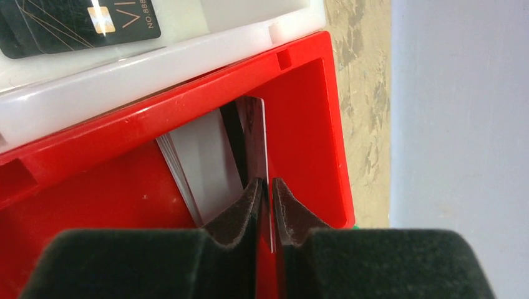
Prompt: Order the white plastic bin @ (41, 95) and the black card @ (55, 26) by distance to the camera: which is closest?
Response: The white plastic bin

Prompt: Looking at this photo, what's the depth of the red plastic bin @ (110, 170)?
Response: 5.4 inches

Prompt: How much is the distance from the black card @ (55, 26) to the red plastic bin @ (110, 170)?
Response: 2.6 inches

